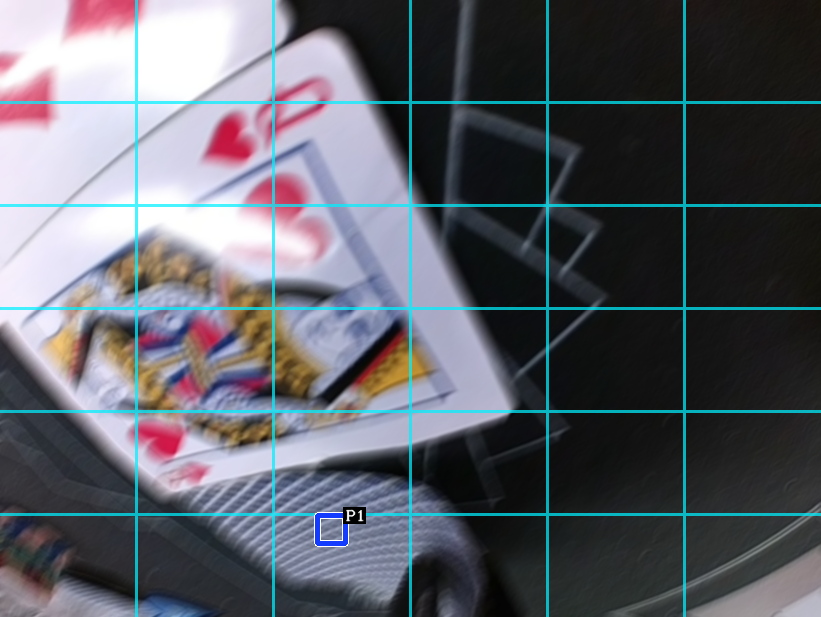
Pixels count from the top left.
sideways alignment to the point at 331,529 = Left by 0.028 m
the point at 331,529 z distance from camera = 0.101 m
